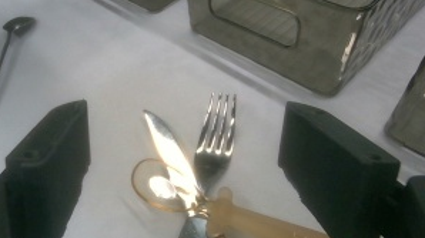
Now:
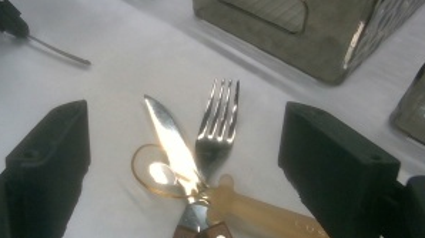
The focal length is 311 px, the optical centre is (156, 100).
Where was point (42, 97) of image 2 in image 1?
[43, 113]
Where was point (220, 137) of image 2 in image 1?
[218, 150]
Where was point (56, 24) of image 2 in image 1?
[57, 41]
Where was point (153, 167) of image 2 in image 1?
[153, 181]
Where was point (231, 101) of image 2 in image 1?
[229, 115]
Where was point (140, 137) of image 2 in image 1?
[140, 151]
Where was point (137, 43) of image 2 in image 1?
[136, 58]
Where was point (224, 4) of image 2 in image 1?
[220, 20]
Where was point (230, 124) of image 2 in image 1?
[228, 137]
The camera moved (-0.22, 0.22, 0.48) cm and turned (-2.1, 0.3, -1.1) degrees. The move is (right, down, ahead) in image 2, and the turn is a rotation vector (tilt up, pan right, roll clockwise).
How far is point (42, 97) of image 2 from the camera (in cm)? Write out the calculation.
Same point in image 1: (43, 113)
Lens distortion: small
Without the rotation = (43, 113) rotated by (2.1, -0.3, 1.1) degrees = (41, 99)
Disparity in y = 99 − 97 = 2 px, too small to triangulate
Depth by eye ≈ 26.6 cm
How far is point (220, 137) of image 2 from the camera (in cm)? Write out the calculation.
Same point in image 1: (218, 150)
Lens distortion: small
Without the rotation = (218, 150) rotated by (2.1, -0.3, 1.1) degrees = (215, 139)
Disparity in x = 215 − 220 = -5 px, too small to triangulate
Depth by eye ≈ 21.1 cm
